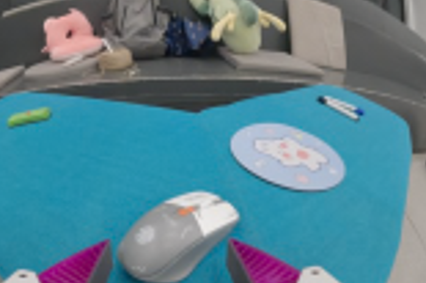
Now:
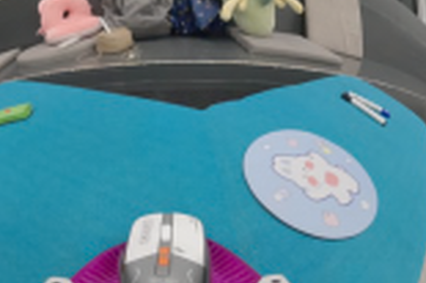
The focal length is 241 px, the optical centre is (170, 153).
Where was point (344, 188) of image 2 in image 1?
[314, 160]
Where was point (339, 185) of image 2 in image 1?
[309, 158]
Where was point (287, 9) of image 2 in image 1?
[271, 28]
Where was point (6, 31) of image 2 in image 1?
[11, 48]
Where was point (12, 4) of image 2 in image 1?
[17, 22]
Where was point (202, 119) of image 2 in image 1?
[196, 119]
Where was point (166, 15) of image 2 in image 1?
[161, 36]
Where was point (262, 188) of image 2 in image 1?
[245, 159]
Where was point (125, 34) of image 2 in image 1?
[125, 53]
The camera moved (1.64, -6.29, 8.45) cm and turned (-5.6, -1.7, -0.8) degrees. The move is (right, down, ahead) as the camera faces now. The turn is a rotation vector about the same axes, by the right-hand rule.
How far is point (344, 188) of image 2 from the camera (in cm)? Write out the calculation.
In image 1: (314, 160)
Lens distortion: too large to triangulate
Depth ≈ 24.5 cm
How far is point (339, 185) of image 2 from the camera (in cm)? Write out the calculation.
In image 1: (309, 158)
Lens distortion: too large to triangulate
Depth ≈ 25.0 cm
